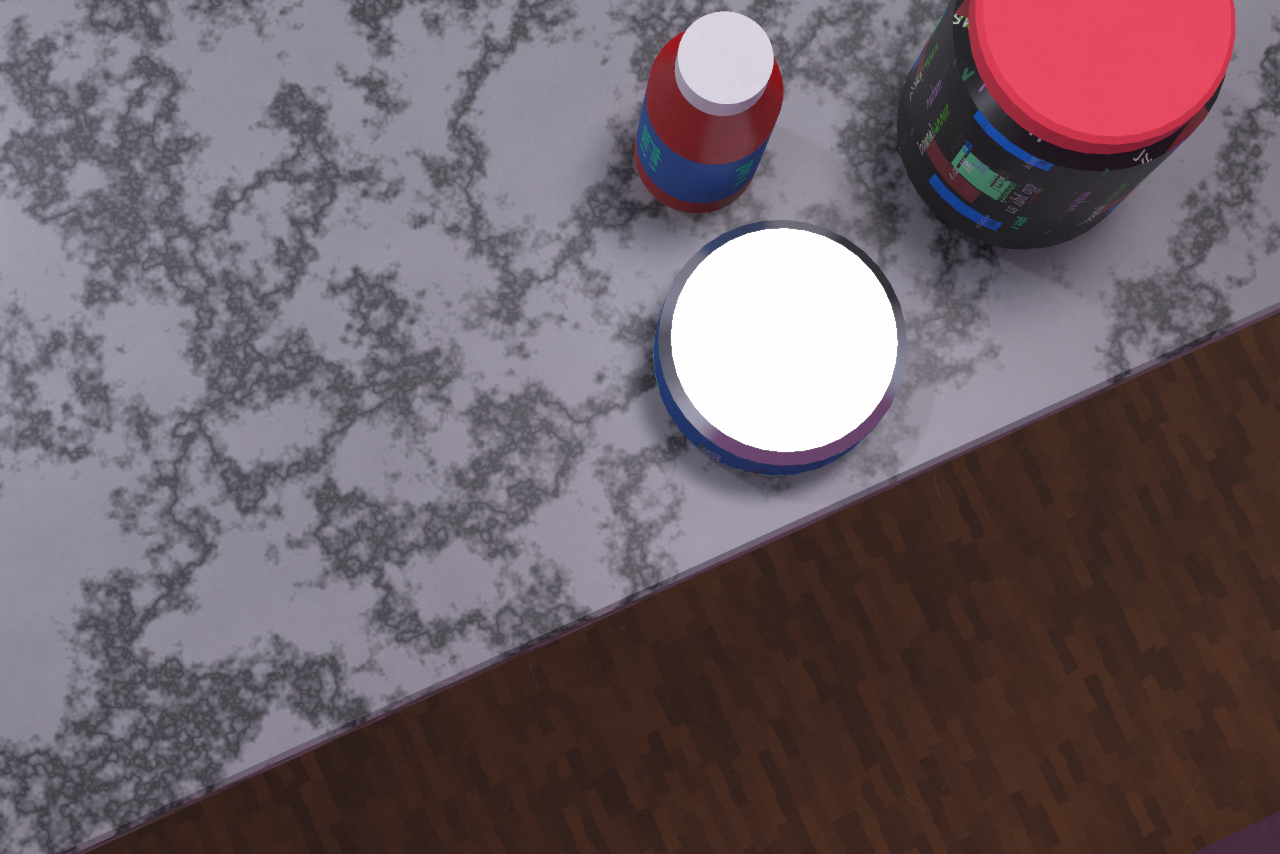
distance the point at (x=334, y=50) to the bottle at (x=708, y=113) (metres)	0.17
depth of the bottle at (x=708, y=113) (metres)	0.76
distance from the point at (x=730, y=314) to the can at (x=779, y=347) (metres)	0.02
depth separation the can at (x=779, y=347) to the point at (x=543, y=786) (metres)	0.77
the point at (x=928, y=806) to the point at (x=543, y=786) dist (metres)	0.26
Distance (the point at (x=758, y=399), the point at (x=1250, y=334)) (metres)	0.93
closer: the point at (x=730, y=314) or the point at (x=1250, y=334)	point at (x=730, y=314)
